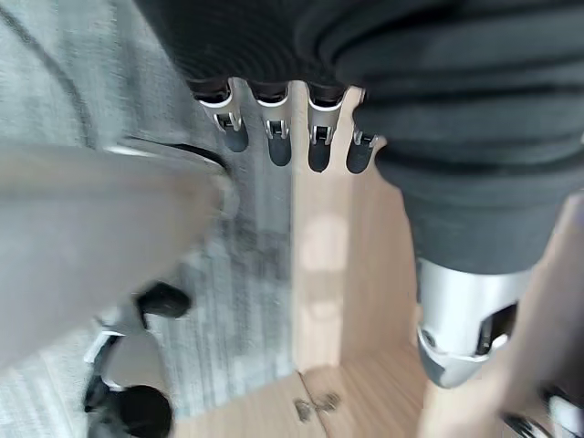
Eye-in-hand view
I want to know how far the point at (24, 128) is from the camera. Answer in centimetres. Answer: 45.7 centimetres or so.
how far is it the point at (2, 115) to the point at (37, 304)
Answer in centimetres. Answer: That's roughly 52.6 centimetres.
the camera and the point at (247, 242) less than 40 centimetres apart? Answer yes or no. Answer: no
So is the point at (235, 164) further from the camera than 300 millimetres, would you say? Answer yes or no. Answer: yes
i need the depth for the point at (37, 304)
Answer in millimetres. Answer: The camera is 121 millimetres from the point at (37, 304).
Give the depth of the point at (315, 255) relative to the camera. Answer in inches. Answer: 24.7 inches from the camera.
